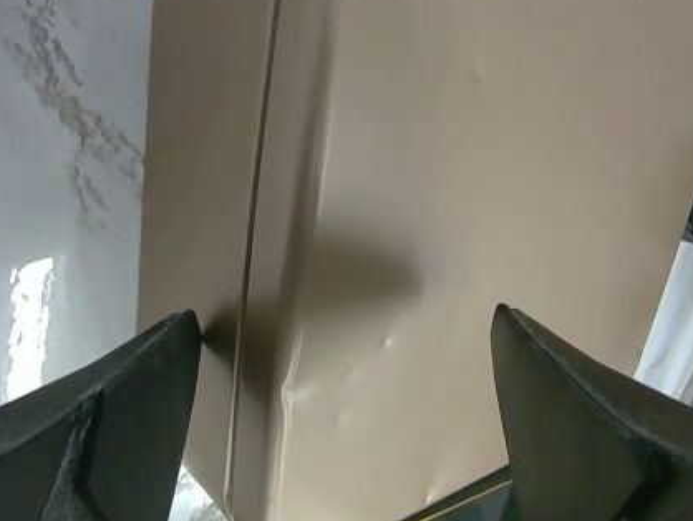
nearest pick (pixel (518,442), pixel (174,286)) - Pixel (518,442)
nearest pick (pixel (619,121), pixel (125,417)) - Pixel (125,417)
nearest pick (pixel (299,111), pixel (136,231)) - Pixel (299,111)
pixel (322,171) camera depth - 124 mm
